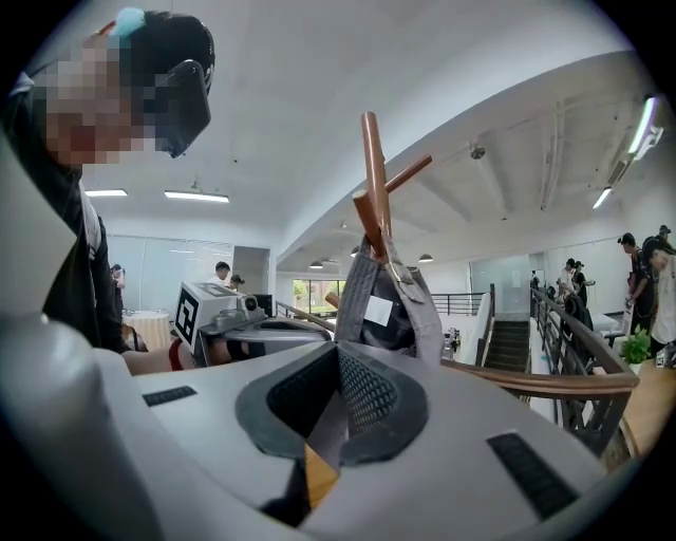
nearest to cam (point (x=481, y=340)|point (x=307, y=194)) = point (x=307, y=194)
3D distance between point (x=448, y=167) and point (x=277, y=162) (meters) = 3.5
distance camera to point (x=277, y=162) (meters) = 2.7
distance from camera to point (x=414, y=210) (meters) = 4.5
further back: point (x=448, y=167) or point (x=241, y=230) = point (x=241, y=230)
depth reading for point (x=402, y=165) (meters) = 0.9
